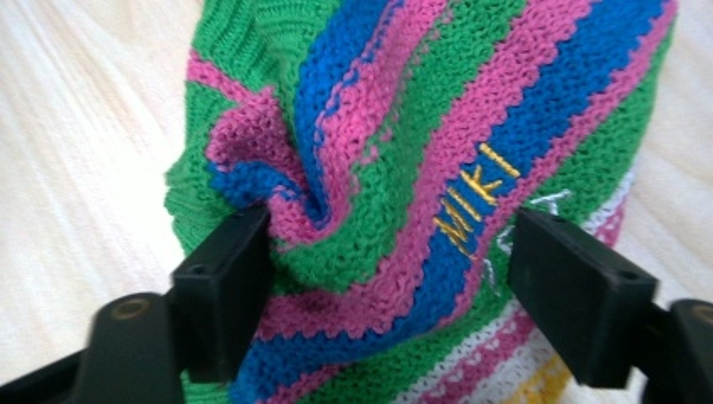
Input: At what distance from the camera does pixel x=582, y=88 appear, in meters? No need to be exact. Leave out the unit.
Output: 0.09
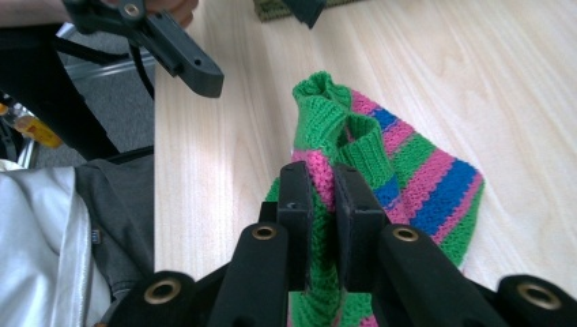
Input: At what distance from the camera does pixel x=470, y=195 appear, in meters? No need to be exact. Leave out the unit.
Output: 0.17
